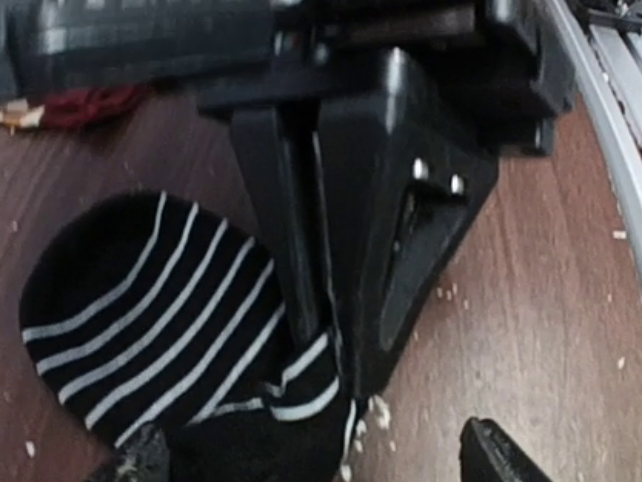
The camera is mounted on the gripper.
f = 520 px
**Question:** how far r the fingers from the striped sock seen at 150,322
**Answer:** 0.083 meters

